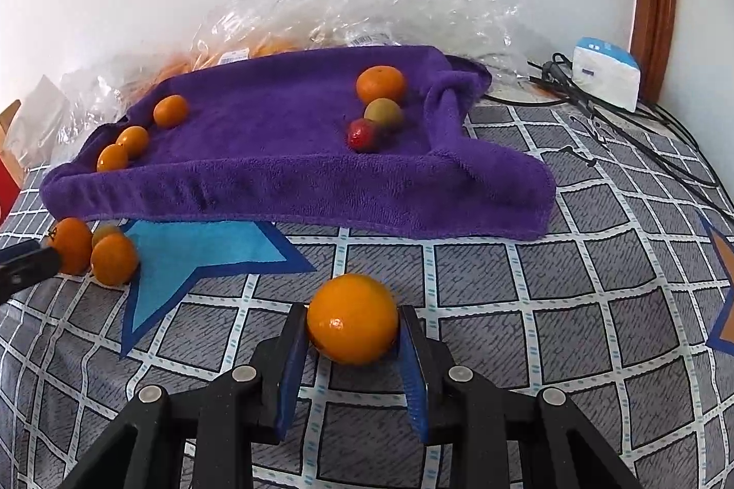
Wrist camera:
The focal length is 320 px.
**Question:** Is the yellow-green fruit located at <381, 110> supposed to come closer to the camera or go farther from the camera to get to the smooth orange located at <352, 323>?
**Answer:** closer

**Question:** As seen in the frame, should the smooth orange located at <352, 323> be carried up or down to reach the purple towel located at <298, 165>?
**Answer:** up

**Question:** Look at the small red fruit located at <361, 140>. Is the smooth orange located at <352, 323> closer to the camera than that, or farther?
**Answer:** closer

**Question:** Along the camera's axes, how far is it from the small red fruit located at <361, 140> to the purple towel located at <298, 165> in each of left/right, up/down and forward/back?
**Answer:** left 3cm, down 3cm, back 4cm

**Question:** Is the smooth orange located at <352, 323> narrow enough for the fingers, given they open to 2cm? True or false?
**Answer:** false

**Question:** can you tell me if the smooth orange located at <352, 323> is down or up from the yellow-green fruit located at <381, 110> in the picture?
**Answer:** down

